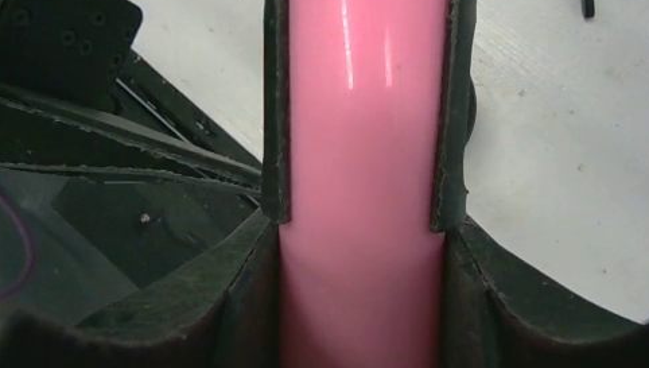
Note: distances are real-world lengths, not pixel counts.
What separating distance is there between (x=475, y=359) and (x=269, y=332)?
4.6cm

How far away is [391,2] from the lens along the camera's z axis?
3.70 inches

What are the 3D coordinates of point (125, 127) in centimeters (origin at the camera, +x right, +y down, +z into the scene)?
(-5.2, -1.5, 15.7)

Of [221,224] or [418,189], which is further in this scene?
[221,224]

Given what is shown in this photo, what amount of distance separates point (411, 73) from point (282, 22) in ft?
0.08

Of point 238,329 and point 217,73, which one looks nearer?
point 238,329

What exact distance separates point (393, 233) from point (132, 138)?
8.3 cm

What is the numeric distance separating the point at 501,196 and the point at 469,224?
1.305ft

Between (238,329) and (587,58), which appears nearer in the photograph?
(238,329)

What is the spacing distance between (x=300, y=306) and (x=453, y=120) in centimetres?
4.3

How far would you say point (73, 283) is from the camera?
0.60m

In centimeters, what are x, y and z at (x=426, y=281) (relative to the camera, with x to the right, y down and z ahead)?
(1.9, 1.8, 10.8)

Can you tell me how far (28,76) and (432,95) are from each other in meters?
0.13

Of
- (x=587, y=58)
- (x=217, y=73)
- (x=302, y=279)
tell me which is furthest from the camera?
(x=217, y=73)

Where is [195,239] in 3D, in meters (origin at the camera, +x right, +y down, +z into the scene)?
(-0.118, 0.050, 0.563)

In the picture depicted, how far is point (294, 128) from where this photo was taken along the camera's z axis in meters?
0.10

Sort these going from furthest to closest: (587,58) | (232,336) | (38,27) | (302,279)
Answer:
(587,58), (38,27), (302,279), (232,336)

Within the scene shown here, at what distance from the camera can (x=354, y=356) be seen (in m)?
0.11

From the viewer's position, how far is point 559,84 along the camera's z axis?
47.4 centimetres

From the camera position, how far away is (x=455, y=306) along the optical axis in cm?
10.1

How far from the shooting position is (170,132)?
1.875 feet

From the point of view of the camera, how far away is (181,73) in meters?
0.56

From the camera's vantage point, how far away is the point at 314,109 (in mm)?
101
